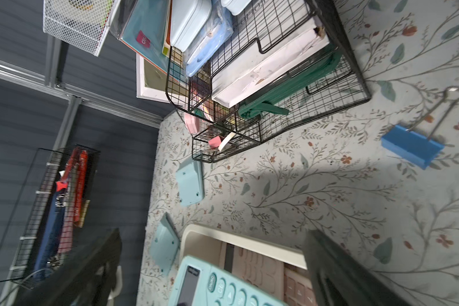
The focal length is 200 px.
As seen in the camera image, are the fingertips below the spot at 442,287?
No.
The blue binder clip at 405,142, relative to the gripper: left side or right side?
right
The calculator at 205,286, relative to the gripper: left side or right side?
left
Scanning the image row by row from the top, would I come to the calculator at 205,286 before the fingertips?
No.
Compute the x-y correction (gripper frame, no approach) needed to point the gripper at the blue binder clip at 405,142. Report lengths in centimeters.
It's 25 centimeters to the right and 4 centimeters down.
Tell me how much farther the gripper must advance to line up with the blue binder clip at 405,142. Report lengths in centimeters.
Roughly 16 centimeters.
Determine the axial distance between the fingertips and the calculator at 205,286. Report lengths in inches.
It's 3 inches.
